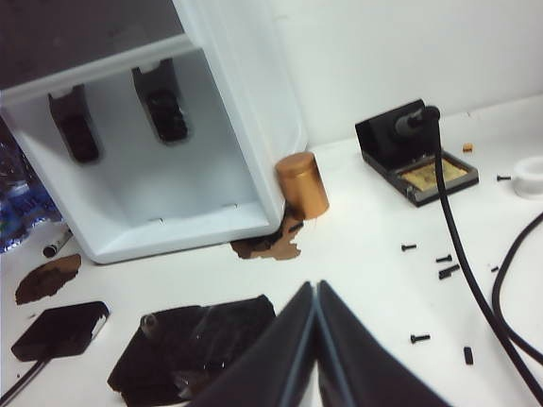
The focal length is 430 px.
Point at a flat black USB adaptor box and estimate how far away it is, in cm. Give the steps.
Position in the image: (58, 329)
Edge pixels: (17, 340), (103, 324)
Apparent size = √((103 − 17)² + (340 − 324)²) = 87 px
Actual size ≈ 7.8 cm
Distance = focal length × actual size / apparent size = 430 × 7.8 / 87 = 38.6 cm
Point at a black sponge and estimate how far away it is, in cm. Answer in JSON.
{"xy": [194, 341], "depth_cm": 31.2}
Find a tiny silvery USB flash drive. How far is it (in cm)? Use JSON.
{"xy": [147, 321], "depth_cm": 34.5}
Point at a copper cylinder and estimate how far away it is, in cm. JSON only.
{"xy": [303, 185], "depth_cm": 46.1}
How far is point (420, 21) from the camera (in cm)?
57.2
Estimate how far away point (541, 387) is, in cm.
24.4
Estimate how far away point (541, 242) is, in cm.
34.7
